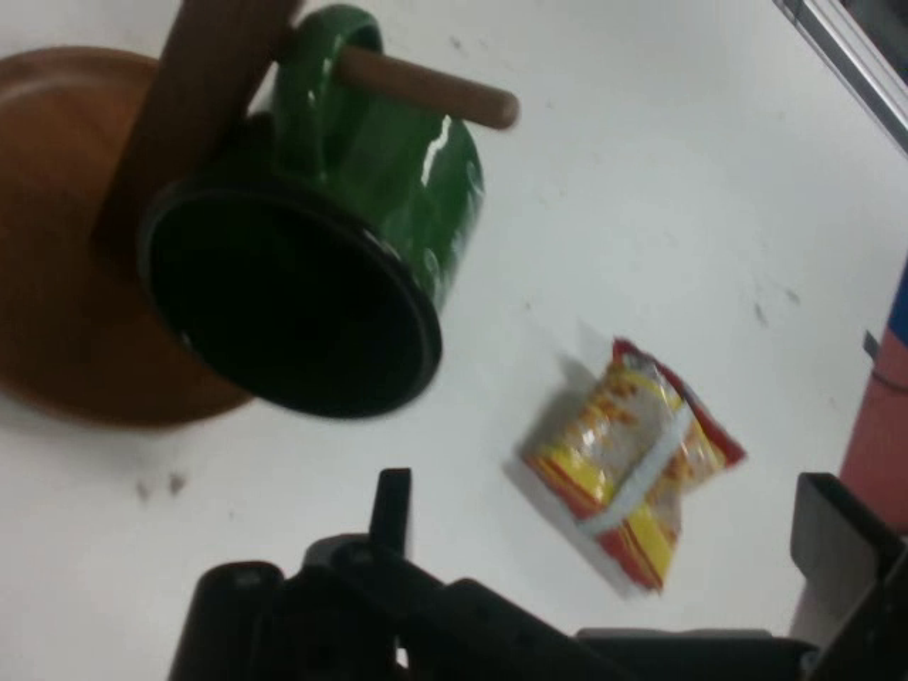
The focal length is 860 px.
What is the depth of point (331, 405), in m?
0.268
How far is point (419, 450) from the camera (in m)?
0.357
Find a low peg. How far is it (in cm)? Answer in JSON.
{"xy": [426, 87], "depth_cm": 20.9}
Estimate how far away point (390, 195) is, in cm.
22.7
